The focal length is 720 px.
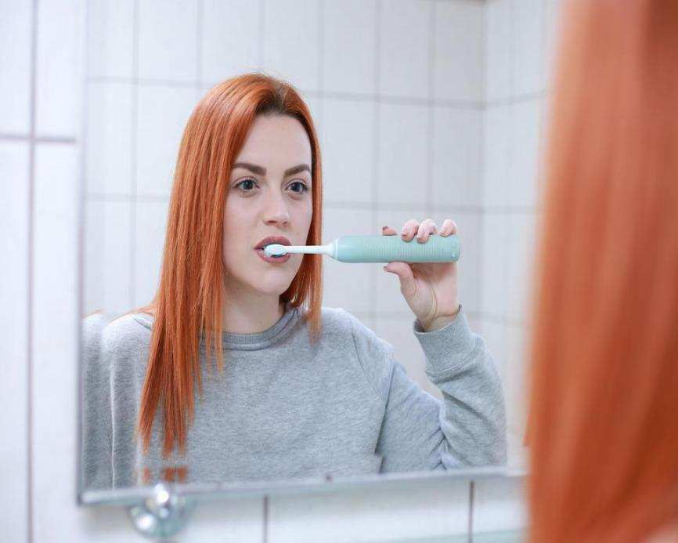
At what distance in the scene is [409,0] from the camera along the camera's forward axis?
709 millimetres

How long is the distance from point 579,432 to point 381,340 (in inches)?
12.1

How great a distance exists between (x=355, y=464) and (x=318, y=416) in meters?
0.06

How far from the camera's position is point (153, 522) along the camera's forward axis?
64 centimetres

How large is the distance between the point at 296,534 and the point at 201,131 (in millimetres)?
387

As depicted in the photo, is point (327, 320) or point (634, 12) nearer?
point (634, 12)

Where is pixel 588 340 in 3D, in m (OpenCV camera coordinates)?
(0.14, 0.04, 0.41)

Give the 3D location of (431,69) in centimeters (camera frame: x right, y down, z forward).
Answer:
(9, -20, 72)

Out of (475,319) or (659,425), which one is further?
(475,319)

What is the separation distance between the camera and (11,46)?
0.62m

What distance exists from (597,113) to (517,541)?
1.63 feet

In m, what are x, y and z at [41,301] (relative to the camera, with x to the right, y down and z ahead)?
(-0.26, 0.03, 0.64)

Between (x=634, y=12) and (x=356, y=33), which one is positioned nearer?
(x=634, y=12)

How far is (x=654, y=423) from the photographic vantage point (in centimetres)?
42

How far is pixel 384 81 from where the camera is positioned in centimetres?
71

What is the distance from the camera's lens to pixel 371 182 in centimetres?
71

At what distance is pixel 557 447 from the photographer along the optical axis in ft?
1.41

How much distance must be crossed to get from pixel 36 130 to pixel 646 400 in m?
0.53

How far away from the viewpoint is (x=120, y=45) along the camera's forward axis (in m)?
0.63

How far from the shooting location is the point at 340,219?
2.26 ft

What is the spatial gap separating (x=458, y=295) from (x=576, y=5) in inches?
13.6
